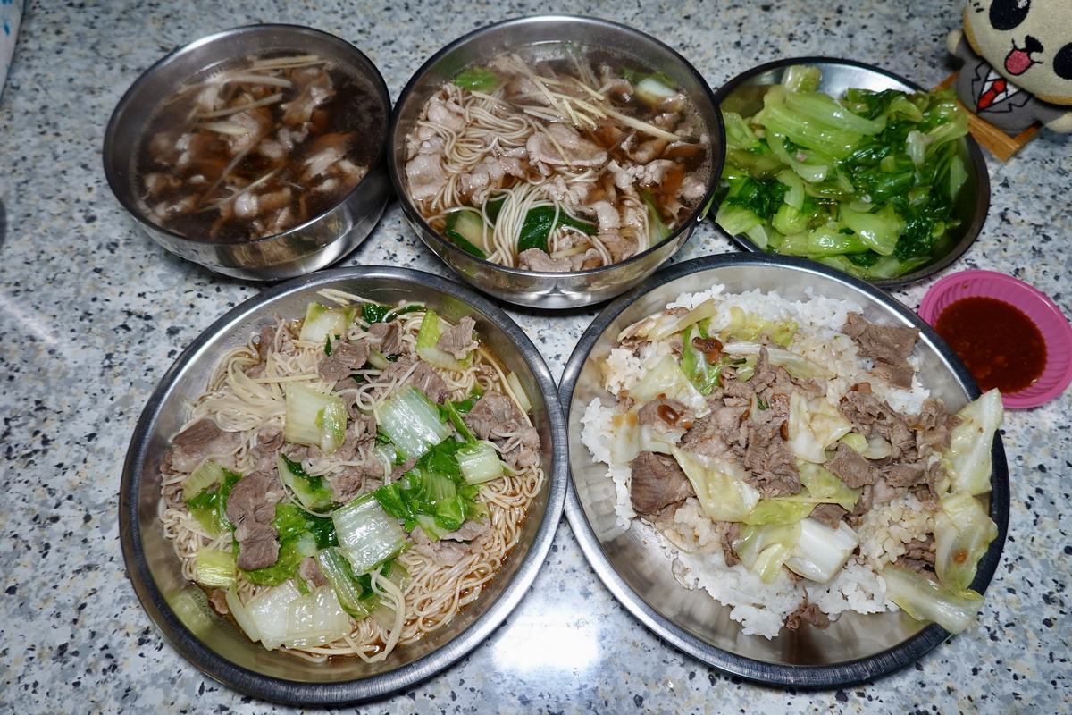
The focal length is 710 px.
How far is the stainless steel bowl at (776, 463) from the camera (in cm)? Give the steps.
Edge pixels: (569, 469), (1008, 469)
Actual size: about 22.7 cm
Size in the image = 1008 - 569 = 439 px
Depth = focal length * actual size / size in the image = 710 * 22.7 / 439 = 36.7 cm
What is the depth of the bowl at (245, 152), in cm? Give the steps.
Edge pixels: (102, 150), (385, 150)
Actual size: about 17.1 cm
Size in the image = 385 - 102 = 283 px
Depth = focal length * actual size / size in the image = 710 * 17.1 / 283 = 42.9 cm
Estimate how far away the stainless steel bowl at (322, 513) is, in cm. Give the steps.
Edge pixels: (120, 488), (566, 488)
Actual size: about 23.1 cm
Size in the image = 566 - 120 = 446 px
Depth = focal length * actual size / size in the image = 710 * 23.1 / 446 = 36.8 cm
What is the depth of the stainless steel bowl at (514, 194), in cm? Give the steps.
Edge pixels: (389, 160), (723, 160)
Actual size: about 19.7 cm
Size in the image = 723 - 389 = 334 px
Depth = focal length * actual size / size in the image = 710 * 19.7 / 334 = 41.9 cm
